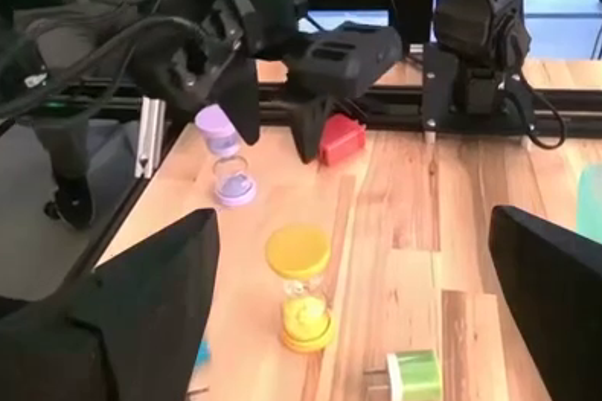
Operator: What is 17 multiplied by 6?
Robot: 17 multiplied by 6 is 102.
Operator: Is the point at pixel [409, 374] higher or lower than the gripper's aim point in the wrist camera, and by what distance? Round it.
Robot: 8 inches down.
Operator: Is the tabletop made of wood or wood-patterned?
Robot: Yes, the tabletop has a wood grain look.
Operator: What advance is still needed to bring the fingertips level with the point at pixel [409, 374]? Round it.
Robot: 6 inches.
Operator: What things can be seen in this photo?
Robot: There are black robot arms and gripper fingers, a yellow hourglass, a purple hourglass, a red object, a green and white object, and a wooden table.
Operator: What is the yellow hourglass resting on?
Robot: The wooden tabletop.
